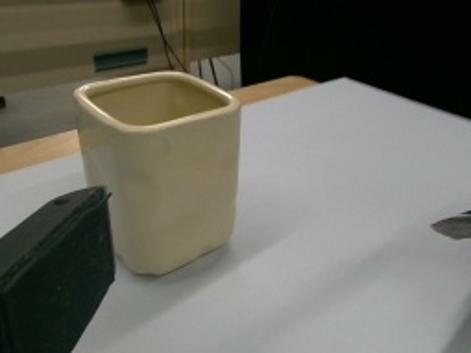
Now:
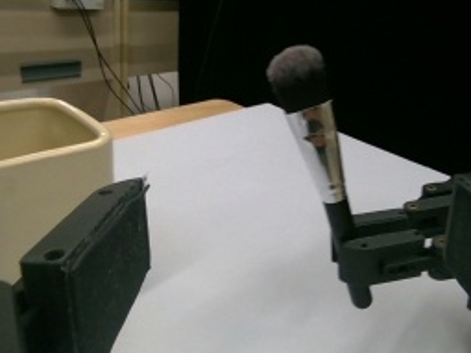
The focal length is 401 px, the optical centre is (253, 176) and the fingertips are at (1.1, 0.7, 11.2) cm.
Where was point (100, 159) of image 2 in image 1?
[233, 124]
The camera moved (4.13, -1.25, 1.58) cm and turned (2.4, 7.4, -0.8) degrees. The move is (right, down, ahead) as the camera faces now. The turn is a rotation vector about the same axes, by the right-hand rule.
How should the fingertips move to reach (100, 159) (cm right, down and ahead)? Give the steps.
Same point in image 1: (233, 124)
Lens distortion: small
With the camera's turn undone = (233, 124) rotated by (-2.4, -7.4, 0.8) degrees = (181, 140)
Shift in x = 181 − 100 = 81 px
Pixels from centre = 181 − 253 = -72 px
Depth = (focal length × move right − pixels from centre × move ahead) ÷ shift = (401 × 4.13 − (-72) × 1.58) ÷ 81 = (1656.13 − (-113.76)) ÷ 81 = 1769.89 ÷ 81 = 21.9 cm
Right of the camera = (x − centre x) × depth ÷ focal length = (100 − 253) × 21.9 ÷ 401 = -8.4 cm
Down from the camera = (y − centre y) × depth ÷ focal length = (159 − 176) × 21.9 ÷ 401 = -0.9 cm
From the fingertips = (right, down, depth) − fingertips = (-8.4, -0.9, 21.9) − (1.1, 0.7, 11.2) = (-9.5, -1.6, 10.7) cm
Would the fingertips close on that exact spot? no
